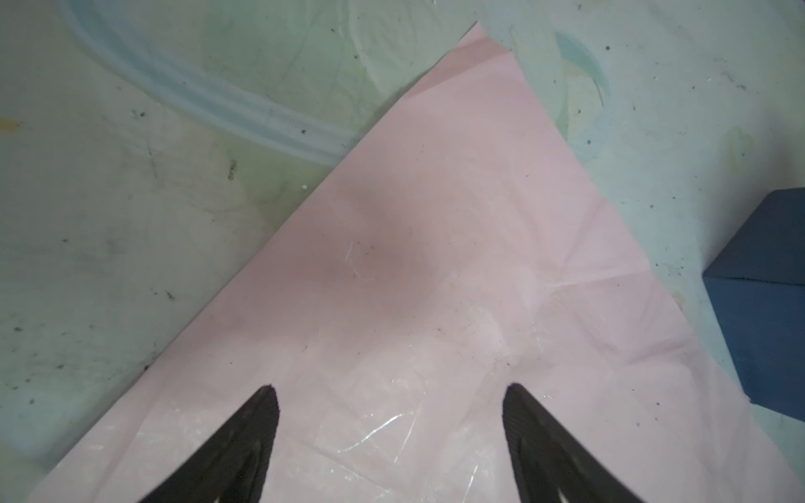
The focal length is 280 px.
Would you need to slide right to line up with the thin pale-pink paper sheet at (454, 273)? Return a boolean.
true

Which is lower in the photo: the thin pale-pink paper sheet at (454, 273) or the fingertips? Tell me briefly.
The fingertips are lower in the photo.

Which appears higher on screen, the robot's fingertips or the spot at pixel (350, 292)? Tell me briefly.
The spot at pixel (350, 292) is higher in the photo.

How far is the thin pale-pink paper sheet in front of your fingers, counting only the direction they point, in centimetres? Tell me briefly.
About 6.8 centimetres, forward only.

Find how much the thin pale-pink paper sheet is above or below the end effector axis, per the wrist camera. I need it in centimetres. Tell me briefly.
0.5 centimetres up.

